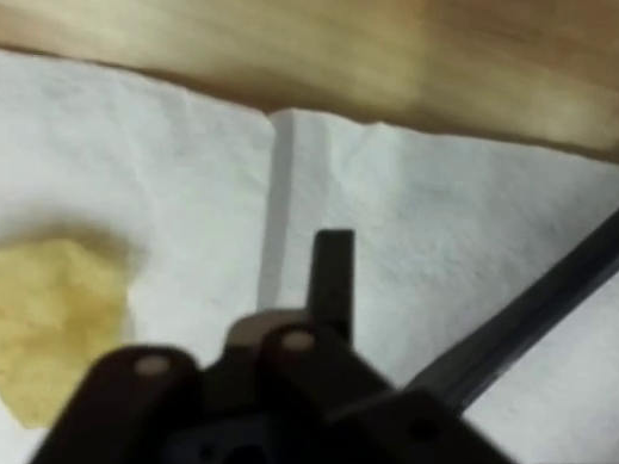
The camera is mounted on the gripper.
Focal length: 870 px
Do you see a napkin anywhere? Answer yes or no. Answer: yes
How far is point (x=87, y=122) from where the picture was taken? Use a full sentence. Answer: The camera sees point (x=87, y=122) at a depth of 19.6 cm.
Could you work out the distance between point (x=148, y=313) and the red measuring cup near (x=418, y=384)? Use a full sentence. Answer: I don't see any red measuring cup in this image.
